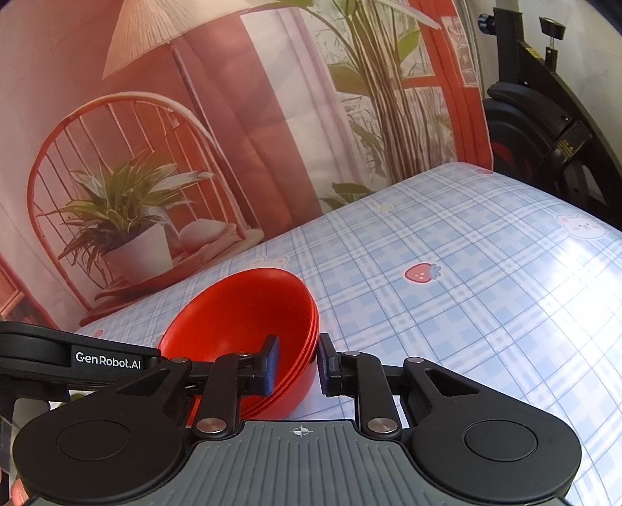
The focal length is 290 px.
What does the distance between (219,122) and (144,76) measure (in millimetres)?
146

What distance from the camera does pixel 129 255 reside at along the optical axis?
46.8 cm

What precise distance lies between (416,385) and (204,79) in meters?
0.449

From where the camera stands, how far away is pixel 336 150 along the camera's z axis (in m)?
0.450

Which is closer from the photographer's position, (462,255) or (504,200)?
(462,255)

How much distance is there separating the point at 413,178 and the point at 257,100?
10.16 inches

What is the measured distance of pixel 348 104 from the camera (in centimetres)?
40.6

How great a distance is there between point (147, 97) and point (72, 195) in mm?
216

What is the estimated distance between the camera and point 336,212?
1.250ft

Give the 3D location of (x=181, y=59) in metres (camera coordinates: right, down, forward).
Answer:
(-0.170, -0.311, 0.318)

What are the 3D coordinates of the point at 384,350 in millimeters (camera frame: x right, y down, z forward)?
(59, 54, 187)

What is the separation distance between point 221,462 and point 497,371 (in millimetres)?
166

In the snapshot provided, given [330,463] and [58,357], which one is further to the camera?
[58,357]

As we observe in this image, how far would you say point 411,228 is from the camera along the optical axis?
0.917ft

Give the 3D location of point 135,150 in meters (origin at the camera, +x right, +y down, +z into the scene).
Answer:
(-0.254, -0.190, 0.379)

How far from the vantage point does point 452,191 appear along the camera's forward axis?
0.995ft

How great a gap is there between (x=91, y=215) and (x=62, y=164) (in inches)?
4.38

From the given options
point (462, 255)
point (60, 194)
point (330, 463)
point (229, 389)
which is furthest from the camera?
point (60, 194)

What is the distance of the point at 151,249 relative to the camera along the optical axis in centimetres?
47.1

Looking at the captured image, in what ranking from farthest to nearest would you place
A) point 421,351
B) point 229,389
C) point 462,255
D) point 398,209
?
point 398,209 → point 462,255 → point 421,351 → point 229,389

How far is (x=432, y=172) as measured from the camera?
366 millimetres

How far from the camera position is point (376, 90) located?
39.4 centimetres

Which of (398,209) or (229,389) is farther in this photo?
(398,209)
